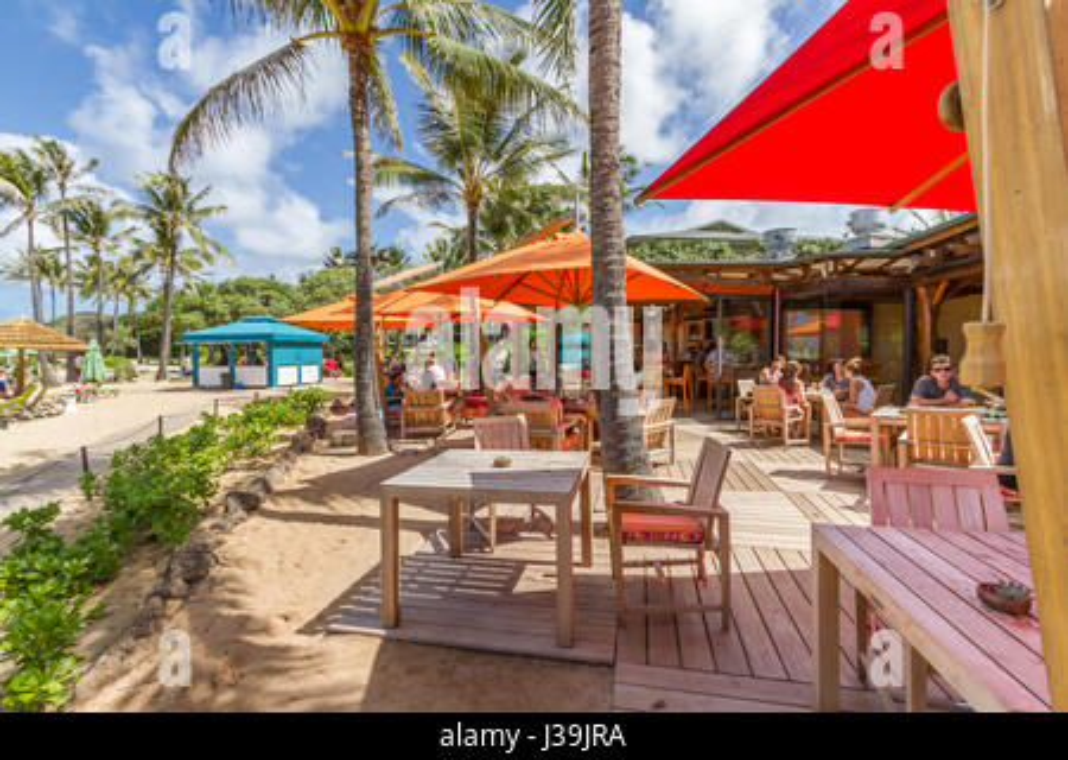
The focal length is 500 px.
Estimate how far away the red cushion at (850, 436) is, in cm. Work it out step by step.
Endpoints: (834, 435), (871, 437)
Physical size: about 40.4 cm
Size in the image = sqrt((871 - 834)^2 + (437 - 435)^2) = 37 px
Distance = focal length * physical size / size in the image = 500 * 40.4 / 37 = 545.9 cm
